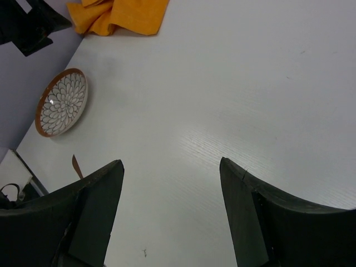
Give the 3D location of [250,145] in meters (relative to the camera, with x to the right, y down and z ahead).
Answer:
(0.113, 0.016, 0.351)

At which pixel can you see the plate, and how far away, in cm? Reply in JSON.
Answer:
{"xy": [61, 102], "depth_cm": 61.7}

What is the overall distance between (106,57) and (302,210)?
63.9 centimetres

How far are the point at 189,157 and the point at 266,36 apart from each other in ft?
0.867

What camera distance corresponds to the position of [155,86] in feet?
1.598

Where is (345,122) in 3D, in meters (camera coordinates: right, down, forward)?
(0.230, -0.017, 0.300)

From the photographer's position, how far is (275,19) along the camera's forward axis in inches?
15.96

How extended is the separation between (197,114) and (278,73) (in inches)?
6.15

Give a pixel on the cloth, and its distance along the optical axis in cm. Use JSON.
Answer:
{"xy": [120, 14], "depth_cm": 56.8}

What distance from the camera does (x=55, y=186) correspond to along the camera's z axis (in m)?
0.541

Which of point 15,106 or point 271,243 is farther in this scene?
point 15,106

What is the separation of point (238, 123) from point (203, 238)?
192 millimetres

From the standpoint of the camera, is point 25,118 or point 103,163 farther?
point 25,118

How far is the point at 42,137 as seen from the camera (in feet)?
2.069

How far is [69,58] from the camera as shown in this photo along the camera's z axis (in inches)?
27.93

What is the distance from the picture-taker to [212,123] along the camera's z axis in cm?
39.4

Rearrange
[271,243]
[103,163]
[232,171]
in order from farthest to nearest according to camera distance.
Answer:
[103,163]
[232,171]
[271,243]

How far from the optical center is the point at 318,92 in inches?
12.93

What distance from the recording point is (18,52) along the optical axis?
0.607 meters
